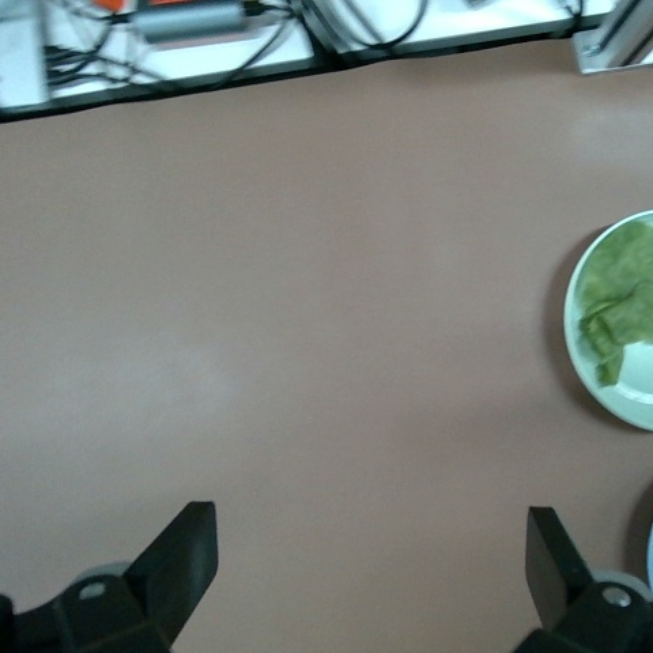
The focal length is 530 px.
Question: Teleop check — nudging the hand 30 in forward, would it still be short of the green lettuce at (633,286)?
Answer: no

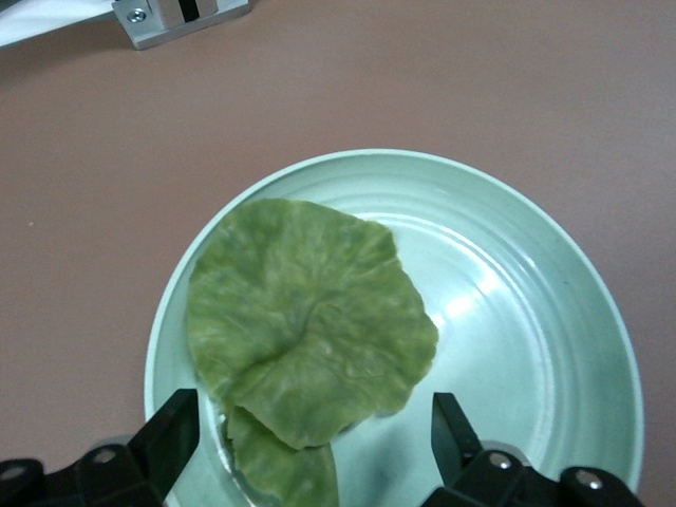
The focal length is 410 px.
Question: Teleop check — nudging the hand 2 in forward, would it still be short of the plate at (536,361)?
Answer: no

